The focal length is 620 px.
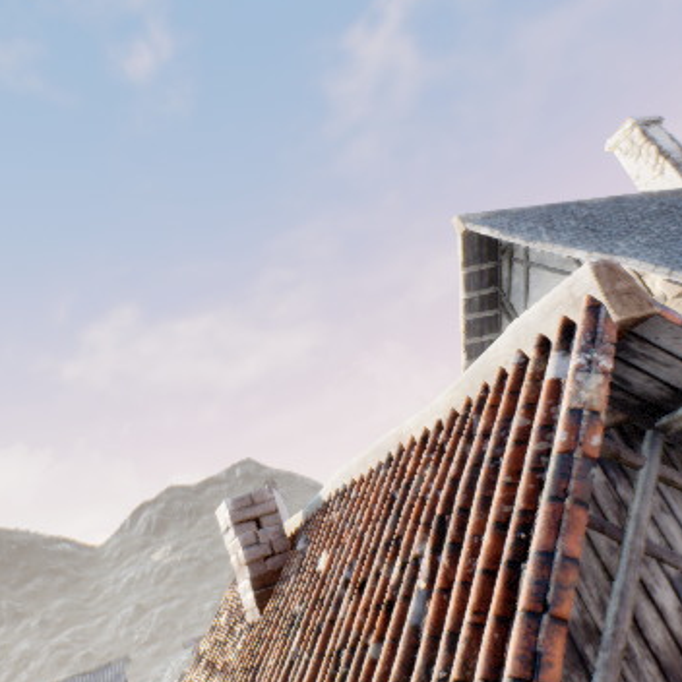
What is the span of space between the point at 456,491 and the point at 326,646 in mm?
1437

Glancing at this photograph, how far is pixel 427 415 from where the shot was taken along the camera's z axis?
4.49 m

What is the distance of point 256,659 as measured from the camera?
5295 millimetres

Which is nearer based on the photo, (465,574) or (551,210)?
(465,574)

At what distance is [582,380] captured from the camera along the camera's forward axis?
284 cm

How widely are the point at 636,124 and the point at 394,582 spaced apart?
14608 millimetres

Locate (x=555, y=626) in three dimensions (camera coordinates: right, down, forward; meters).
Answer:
(0.68, 0.95, 2.24)

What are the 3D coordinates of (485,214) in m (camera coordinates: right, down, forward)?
(2.40, -2.23, 11.29)

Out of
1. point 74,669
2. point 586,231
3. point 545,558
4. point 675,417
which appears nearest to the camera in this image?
point 545,558

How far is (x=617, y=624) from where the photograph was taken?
304 cm

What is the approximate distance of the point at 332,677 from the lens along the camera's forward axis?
3595 millimetres

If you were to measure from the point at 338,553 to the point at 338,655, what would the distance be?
114cm

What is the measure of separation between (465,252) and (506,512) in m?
8.76

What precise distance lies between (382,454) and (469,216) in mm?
7034

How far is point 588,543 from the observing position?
3244mm

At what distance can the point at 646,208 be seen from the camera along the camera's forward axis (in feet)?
40.1

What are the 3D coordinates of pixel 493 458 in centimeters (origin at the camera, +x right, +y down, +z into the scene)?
(71, 57, 322)

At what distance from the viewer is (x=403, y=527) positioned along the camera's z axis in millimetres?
3842

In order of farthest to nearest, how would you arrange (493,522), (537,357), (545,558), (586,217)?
(586,217) → (537,357) → (493,522) → (545,558)

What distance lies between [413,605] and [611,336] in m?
1.54

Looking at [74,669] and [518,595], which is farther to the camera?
[74,669]

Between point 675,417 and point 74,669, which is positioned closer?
point 675,417

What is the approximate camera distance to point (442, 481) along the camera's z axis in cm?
370
